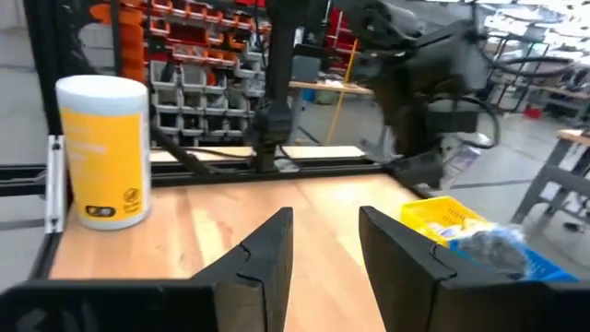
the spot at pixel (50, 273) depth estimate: 37.0 centimeters
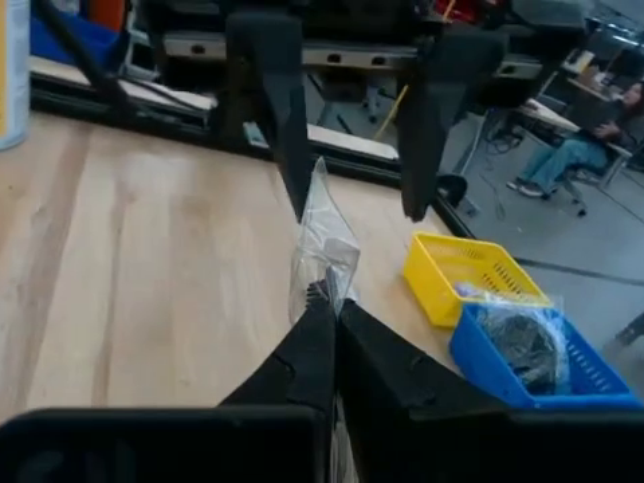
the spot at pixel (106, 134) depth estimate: 53.4 centimeters
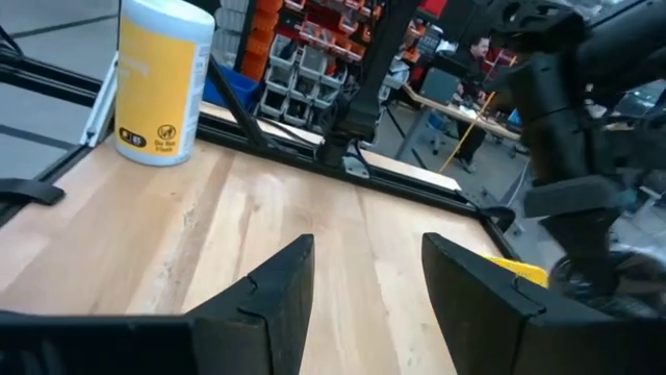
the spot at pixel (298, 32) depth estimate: 208.0 centimeters
